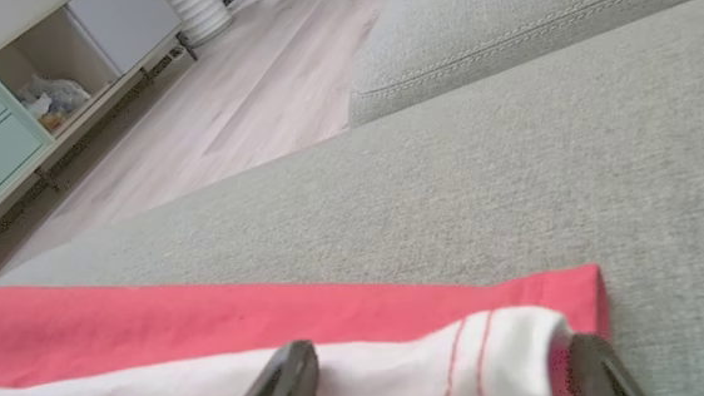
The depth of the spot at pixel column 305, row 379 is 10.0 centimetres.
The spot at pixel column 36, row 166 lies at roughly 234.1 centimetres from the camera.
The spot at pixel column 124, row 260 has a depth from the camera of 38.6 centimetres.
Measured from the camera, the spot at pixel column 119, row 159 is 246.4 centimetres away.
